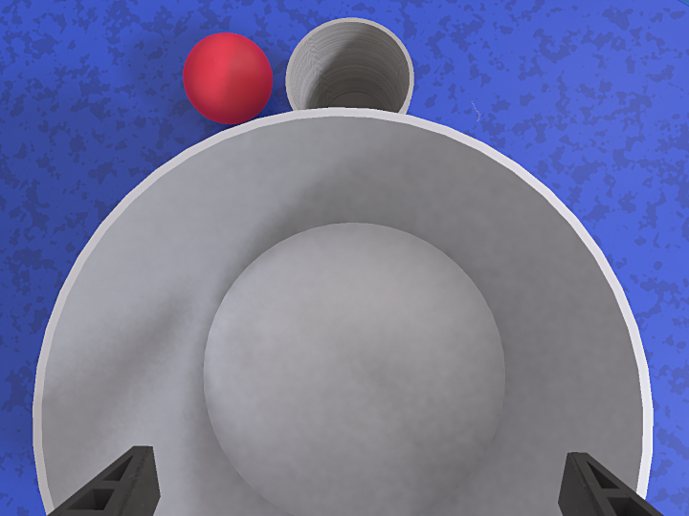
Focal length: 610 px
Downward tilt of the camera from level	83°
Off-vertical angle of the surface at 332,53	6°
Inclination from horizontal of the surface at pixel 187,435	81°
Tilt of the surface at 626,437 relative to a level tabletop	88°
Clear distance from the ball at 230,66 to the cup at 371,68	2cm
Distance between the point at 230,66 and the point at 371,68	6cm
